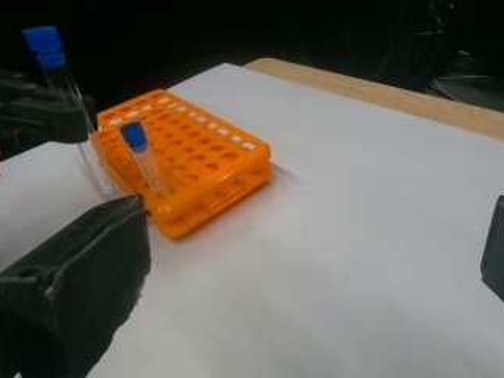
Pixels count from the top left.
closer to camera: the blue-capped tube at (133, 133) or the blue cap at (43, 38)?
=> The blue cap is nearer.
How much distance lies between the blue cap at (43, 38) and the blue-capped tube at (133, 133), point to point?
=> About 74 millimeters.
In the real world, how wide is the blue cap at (43, 38)?
=> Somewhere near 16 millimeters.
